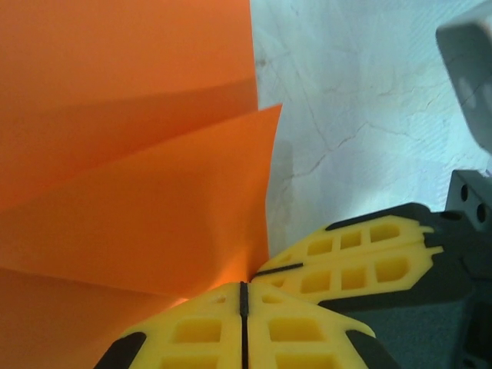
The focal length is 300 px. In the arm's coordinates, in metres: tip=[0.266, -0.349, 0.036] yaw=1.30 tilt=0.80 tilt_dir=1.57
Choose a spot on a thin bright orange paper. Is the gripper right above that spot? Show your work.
Thin bright orange paper: pixel (137, 137)
Going straight down, the gripper lands at: (215, 281)
Gap right in the picture ≈ -0.022 m
Gap up in the picture ≈ 0.050 m
Picture right, in the arm's axes = (cos(yaw), sin(yaw)) = (cos(1.30), sin(1.30)) = (0.267, 0.964)
Picture up, in the arm's axes = (-sin(yaw), cos(yaw)) = (-0.964, 0.267)
Move = gap right × picture right + gap up × picture up = -0.022 × (0.267, 0.964) + 0.050 × (-0.964, 0.267) = (-0.054, -0.008) m
Goal = tip + move = (0.266, -0.349) + (-0.054, -0.008) = (0.212, -0.357) m
Distance to move = √((-0.054)² + (-0.008)²) = 0.055 m
Lined up (within 0.02 m)? 0.055 ≥ 0.02, so no
